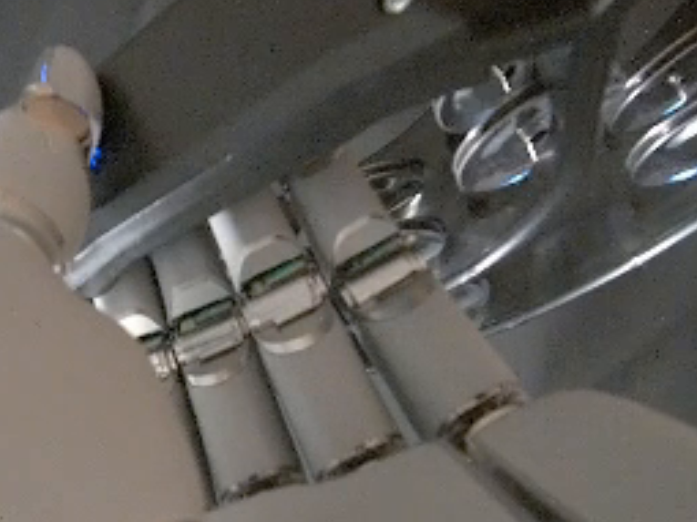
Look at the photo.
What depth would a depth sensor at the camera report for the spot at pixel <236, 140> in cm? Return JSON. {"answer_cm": 10.3}
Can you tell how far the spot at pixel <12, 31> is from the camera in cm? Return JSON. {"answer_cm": 56.2}
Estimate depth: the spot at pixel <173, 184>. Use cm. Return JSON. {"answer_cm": 10.6}
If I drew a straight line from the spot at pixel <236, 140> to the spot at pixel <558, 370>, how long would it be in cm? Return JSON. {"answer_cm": 49.1}
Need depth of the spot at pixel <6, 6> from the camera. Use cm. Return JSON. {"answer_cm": 55.9}
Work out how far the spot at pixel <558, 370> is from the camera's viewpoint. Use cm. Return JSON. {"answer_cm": 54.9}
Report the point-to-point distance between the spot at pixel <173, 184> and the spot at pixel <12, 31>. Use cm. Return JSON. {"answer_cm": 58.1}
